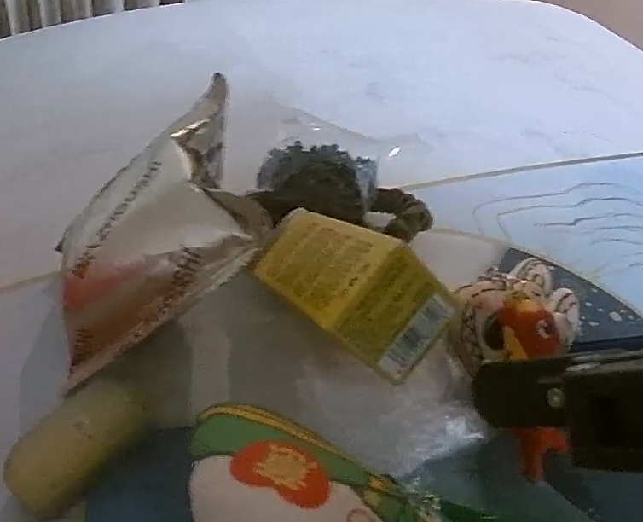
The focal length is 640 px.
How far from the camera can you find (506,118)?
0.378 m

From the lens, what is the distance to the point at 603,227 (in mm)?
305

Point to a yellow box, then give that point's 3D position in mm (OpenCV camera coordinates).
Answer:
(361, 286), at (10, 7, 168)

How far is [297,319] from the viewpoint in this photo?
0.236m

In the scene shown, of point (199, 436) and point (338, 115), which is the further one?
point (338, 115)

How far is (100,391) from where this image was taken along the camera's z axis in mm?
187

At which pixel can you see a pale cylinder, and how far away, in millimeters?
(71, 448), 171 millimeters

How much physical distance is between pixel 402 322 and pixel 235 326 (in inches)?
3.19

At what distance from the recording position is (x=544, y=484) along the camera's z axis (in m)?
0.191

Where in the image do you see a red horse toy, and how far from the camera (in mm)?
(531,333), 188 mm

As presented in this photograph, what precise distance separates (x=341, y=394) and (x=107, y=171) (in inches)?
6.77

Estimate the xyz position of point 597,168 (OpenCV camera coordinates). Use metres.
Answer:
(0.160, -0.060, 0.350)

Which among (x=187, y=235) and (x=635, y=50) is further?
(x=635, y=50)

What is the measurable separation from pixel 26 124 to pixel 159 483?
0.248 metres

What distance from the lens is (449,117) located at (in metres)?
0.370

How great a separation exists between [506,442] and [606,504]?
41 millimetres

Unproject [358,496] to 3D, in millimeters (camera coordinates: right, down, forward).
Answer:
(8, 52, 135)

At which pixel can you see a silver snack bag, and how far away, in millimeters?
(147,256), 189 millimeters

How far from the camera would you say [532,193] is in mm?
319

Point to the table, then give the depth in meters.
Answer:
(420, 68), 0.420 meters

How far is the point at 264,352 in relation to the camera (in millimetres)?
224
